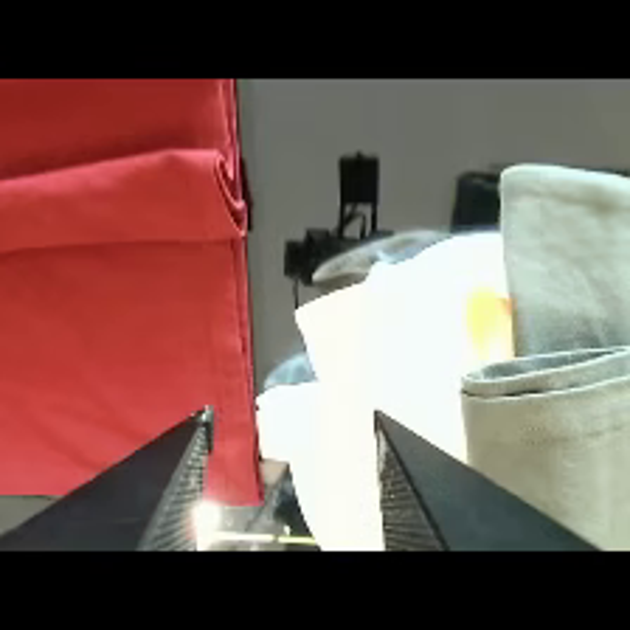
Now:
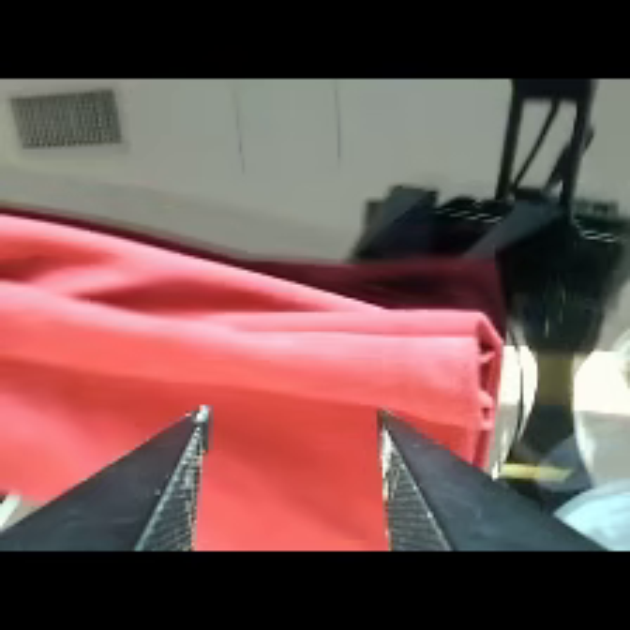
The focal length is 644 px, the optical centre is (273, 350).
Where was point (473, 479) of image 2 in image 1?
on the gripper
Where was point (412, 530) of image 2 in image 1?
on the gripper
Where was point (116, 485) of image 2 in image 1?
on the gripper
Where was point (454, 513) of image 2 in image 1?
on the gripper
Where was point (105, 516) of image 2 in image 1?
on the gripper
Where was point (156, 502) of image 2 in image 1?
on the gripper
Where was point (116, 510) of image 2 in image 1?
on the gripper
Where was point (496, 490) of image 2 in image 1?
on the gripper
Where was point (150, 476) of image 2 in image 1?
on the gripper
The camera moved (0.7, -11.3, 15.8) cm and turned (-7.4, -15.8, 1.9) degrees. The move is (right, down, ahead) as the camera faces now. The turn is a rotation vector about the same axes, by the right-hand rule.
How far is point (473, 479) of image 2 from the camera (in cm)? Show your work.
Match in image 1: it moves with the camera, so can't triangulate
Depth ≈ 12.5 cm
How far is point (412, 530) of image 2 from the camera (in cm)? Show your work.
Match in image 1: it moves with the camera, so can't triangulate
Depth ≈ 13.7 cm
